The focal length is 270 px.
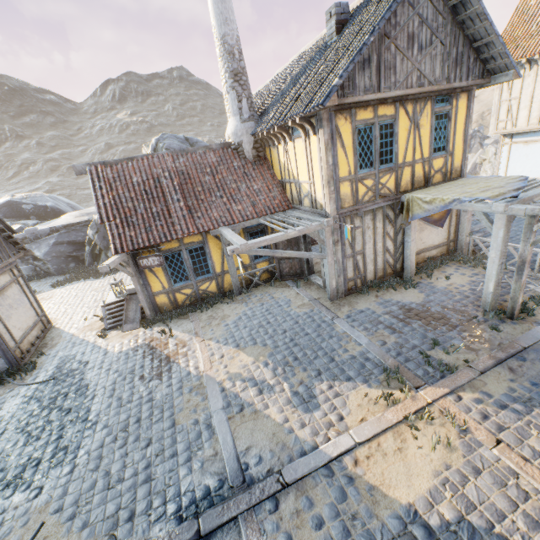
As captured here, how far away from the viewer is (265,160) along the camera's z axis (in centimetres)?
1147

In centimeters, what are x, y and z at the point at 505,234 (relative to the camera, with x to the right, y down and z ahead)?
(584, -87, 669)

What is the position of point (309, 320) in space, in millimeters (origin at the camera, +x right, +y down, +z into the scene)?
(1259, 1611, 8664)

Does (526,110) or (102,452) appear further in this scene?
(526,110)

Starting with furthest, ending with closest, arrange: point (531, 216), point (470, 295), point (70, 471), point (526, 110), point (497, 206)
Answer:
point (526, 110) > point (470, 295) > point (497, 206) > point (531, 216) > point (70, 471)

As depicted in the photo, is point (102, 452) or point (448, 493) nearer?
point (448, 493)

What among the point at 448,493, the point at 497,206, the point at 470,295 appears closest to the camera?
the point at 448,493

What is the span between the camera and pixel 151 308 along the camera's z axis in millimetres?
10281

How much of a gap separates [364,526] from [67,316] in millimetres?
13348

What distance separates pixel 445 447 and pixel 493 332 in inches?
147

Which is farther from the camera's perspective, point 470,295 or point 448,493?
point 470,295

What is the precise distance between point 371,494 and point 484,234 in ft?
41.8

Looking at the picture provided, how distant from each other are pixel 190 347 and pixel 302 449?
4.72m

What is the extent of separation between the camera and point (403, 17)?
23.0ft

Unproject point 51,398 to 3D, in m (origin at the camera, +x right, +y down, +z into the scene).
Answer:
(-5.99, 3.52, 7.39)

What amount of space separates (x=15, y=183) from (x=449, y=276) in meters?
71.4

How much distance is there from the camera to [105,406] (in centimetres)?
680

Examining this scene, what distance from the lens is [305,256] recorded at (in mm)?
8500

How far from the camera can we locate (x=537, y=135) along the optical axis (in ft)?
42.6

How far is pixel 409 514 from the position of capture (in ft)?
12.7

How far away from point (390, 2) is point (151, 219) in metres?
8.88

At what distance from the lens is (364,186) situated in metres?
8.46

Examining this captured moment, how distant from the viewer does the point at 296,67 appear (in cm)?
1092
